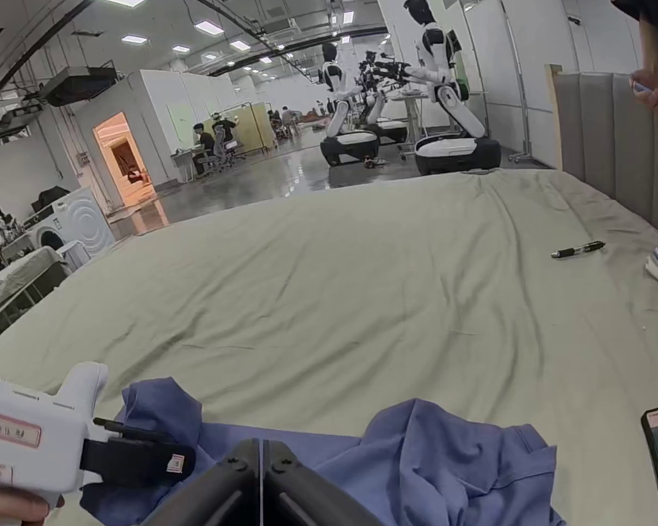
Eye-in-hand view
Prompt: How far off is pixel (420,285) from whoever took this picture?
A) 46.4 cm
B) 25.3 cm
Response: A

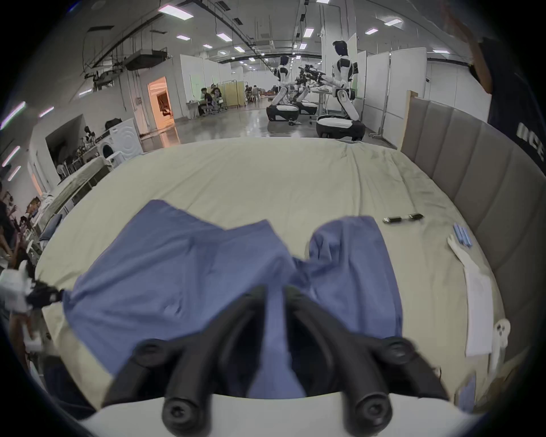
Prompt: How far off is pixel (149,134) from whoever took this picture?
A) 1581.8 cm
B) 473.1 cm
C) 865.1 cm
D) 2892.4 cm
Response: B

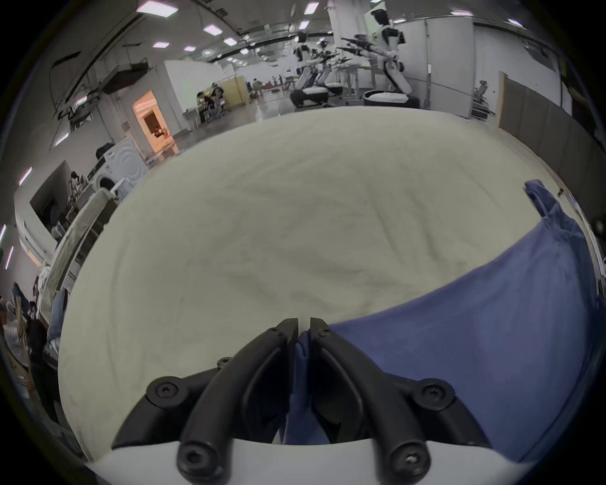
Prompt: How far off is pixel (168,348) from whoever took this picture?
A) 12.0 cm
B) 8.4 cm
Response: A

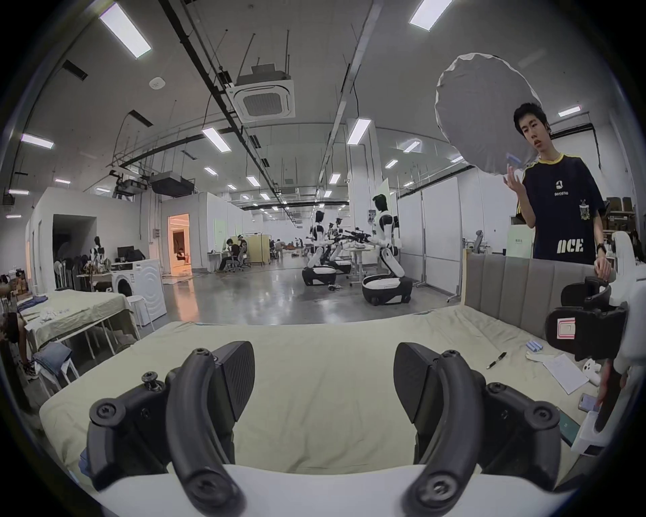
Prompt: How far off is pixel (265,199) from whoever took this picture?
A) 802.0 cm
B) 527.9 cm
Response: A

